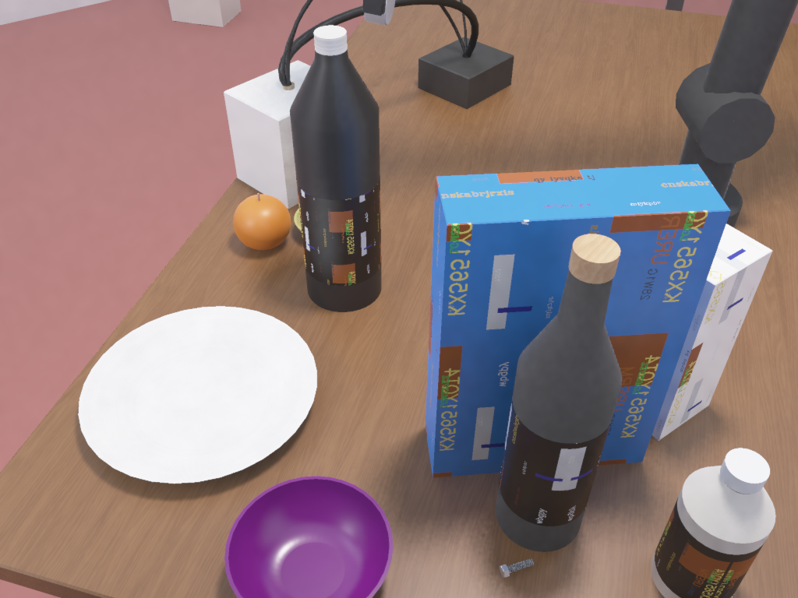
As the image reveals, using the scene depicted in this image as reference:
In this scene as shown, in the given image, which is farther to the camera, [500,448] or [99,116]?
[99,116]

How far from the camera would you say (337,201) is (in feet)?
2.589

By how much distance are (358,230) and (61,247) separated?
1403 millimetres

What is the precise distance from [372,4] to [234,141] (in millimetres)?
326

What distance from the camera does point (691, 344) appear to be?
2.196 ft

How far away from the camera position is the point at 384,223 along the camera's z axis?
101.8cm

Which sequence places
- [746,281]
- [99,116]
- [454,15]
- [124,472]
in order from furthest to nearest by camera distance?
[99,116], [454,15], [124,472], [746,281]

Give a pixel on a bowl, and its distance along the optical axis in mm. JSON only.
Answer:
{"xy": [309, 542], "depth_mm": 670}

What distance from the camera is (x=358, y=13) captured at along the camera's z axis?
102.7cm

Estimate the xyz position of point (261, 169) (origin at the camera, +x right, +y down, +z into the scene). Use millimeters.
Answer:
(-183, -172, 1036)

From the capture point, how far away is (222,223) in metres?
1.018

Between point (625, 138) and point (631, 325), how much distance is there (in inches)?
25.57

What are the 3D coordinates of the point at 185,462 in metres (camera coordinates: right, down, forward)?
(-0.198, 0.151, 0.723)

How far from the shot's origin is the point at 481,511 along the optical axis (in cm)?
69.7

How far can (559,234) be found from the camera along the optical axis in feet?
1.784

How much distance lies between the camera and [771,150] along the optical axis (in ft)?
3.797

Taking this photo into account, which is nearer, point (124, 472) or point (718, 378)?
point (124, 472)

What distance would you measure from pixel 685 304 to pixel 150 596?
1.600 ft
